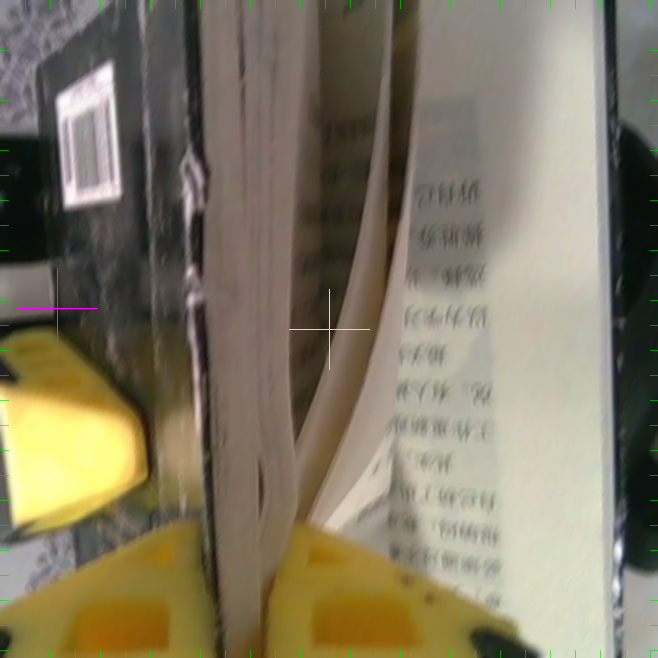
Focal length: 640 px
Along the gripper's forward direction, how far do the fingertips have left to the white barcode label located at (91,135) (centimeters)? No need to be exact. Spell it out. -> eight centimetres
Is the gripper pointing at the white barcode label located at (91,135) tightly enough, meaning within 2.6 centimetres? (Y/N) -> N
